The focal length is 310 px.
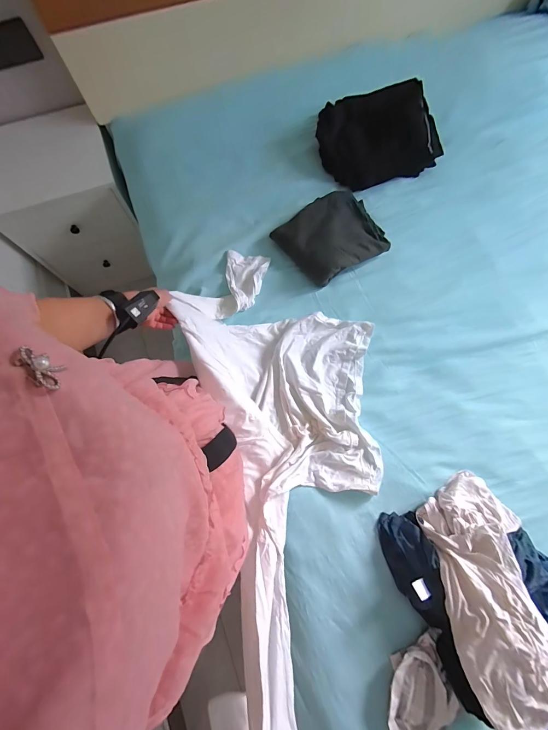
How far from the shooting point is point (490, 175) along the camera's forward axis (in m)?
0.933

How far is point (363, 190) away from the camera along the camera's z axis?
35.63 inches

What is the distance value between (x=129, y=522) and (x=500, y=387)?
34.66 inches

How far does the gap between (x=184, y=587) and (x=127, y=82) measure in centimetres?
124.5

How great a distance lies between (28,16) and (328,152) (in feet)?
2.478

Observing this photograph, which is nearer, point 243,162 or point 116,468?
point 116,468

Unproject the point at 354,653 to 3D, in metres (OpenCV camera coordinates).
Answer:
(0.160, 0.576, 0.618)

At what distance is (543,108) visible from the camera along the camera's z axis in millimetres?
1006

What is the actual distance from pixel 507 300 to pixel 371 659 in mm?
900

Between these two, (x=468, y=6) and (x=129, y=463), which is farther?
(x=468, y=6)

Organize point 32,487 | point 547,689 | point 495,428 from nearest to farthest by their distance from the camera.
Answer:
point 32,487
point 547,689
point 495,428

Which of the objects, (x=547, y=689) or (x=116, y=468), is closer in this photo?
(x=116, y=468)

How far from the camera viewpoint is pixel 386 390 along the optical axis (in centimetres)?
76.1

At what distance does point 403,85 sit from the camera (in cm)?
89.2

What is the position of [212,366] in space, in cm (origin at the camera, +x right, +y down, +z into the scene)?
(-12.8, 0.4, 64.8)

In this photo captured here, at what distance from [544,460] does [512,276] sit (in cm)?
49.3

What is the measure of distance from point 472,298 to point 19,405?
979 millimetres

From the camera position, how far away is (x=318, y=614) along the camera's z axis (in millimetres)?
641

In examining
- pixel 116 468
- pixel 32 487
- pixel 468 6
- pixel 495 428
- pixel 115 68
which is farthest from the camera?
pixel 468 6

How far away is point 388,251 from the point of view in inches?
33.67

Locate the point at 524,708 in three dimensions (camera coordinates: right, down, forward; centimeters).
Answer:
(41.8, 57.4, 51.7)

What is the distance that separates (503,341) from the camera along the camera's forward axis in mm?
795

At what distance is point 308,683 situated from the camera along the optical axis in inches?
23.89
